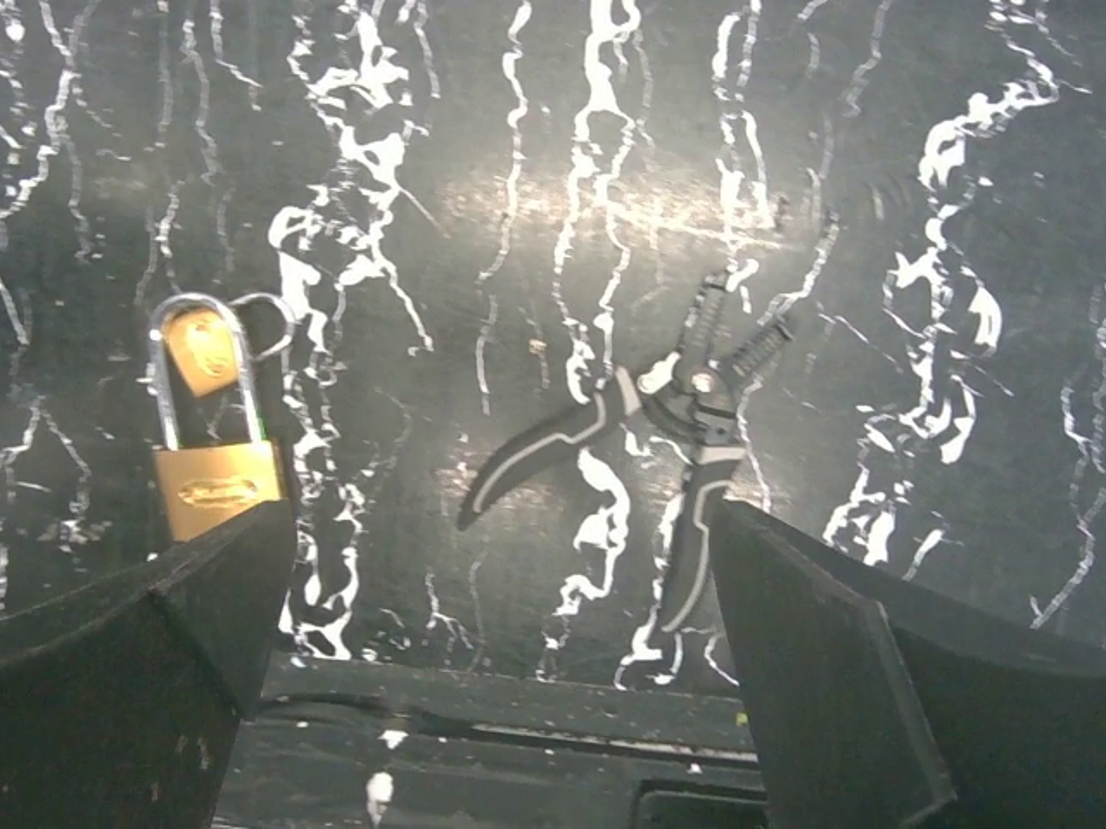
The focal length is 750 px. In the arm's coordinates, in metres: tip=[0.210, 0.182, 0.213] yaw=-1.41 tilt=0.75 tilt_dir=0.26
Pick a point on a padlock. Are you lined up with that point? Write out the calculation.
Padlock: pixel (201, 332)
Where the gripper would land if it went straight down: (541, 409)
Gap right in the picture: about -0.152 m
Gap up in the picture: about 0.037 m
Picture right, in the arm's axes = (cos(yaw), sin(yaw)) = (cos(-1.41), sin(-1.41)) = (0.160, -0.987)
Picture up, in the arm's axes = (-sin(yaw), cos(yaw)) = (0.987, 0.160)
Move = gap right * picture right + gap up * picture up = -0.152 * (0.160, -0.987) + 0.037 * (0.987, 0.160) = (0.012, 0.156) m
Goal = tip + move = (0.210, 0.182) + (0.012, 0.156) = (0.222, 0.338) m
Length of the move = sqrt(0.012^2 + 0.156^2) = 0.156 m
Lined up (within 0.02 m)? 0.156 >= 0.02, so no
